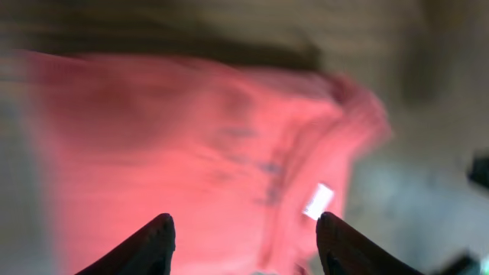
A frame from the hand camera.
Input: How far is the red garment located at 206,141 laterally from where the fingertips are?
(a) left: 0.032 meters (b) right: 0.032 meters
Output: (a) left: 0.032 meters
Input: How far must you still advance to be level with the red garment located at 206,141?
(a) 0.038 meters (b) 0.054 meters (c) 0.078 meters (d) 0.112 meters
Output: (d) 0.112 meters
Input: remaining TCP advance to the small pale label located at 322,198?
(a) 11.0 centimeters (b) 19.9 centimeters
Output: (a) 11.0 centimeters
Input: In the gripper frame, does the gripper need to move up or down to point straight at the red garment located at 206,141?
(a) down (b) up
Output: (a) down
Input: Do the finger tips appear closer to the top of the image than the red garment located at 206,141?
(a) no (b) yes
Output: (a) no
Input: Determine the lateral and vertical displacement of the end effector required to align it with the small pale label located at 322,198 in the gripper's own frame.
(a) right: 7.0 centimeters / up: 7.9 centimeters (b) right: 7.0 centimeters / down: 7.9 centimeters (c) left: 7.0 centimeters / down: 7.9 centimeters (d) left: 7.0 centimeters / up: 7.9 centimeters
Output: (b) right: 7.0 centimeters / down: 7.9 centimeters
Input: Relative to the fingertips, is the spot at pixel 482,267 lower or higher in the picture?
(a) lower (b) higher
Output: (a) lower
